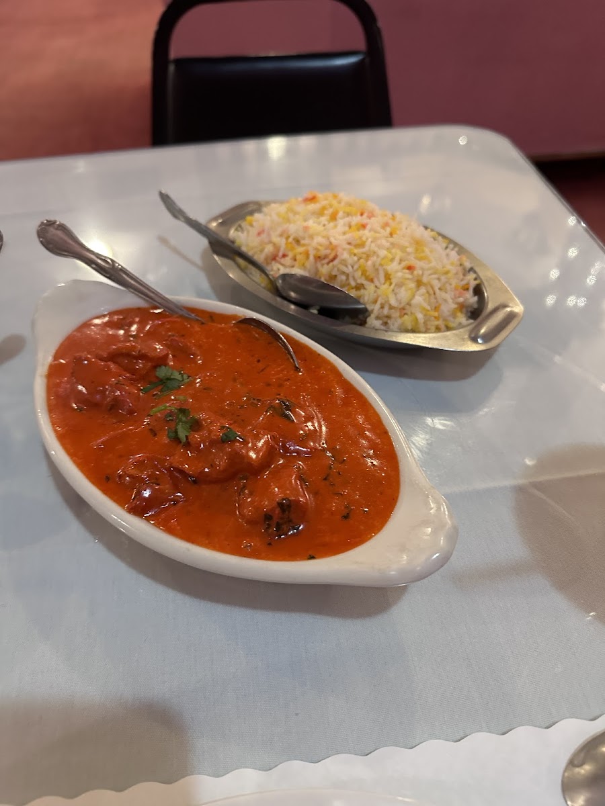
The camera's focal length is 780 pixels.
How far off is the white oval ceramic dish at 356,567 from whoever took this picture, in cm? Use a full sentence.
The white oval ceramic dish at 356,567 lies at roughly 34.4 centimeters from the camera.
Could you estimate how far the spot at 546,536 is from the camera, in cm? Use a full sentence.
The camera sees the spot at 546,536 at a depth of 40.9 centimeters.
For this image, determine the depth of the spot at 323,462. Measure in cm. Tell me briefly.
The spot at 323,462 sits 39.5 centimeters from the camera.
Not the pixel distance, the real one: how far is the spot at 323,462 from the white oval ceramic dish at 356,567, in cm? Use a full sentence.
The Euclidean distance from the spot at 323,462 to the white oval ceramic dish at 356,567 measures 6.7 centimeters.
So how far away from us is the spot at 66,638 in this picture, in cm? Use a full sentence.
Looking through the camera, the spot at 66,638 is about 37.0 centimeters away.
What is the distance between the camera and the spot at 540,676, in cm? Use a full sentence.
Measured from the camera, the spot at 540,676 is 36.2 centimeters away.
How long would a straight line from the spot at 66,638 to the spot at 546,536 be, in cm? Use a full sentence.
The spot at 66,638 and the spot at 546,536 sit about 24.7 centimeters from each other.
